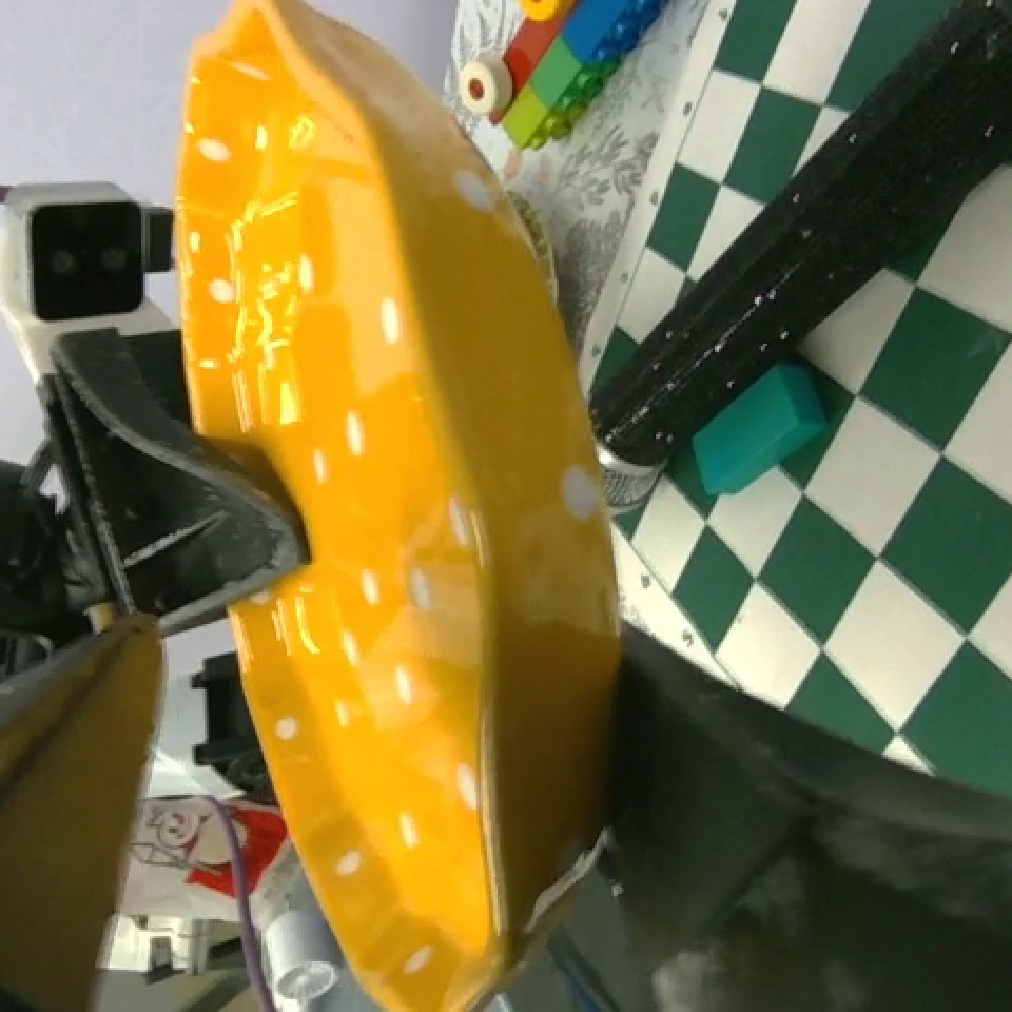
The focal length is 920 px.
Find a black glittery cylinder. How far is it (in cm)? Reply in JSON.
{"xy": [1000, 72], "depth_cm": 21.6}
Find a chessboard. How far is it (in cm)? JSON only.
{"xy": [970, 585], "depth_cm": 25.0}
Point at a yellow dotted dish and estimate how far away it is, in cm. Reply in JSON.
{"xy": [306, 190], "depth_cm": 19.3}
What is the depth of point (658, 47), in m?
0.407
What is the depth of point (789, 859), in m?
0.073
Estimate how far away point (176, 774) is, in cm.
53.7
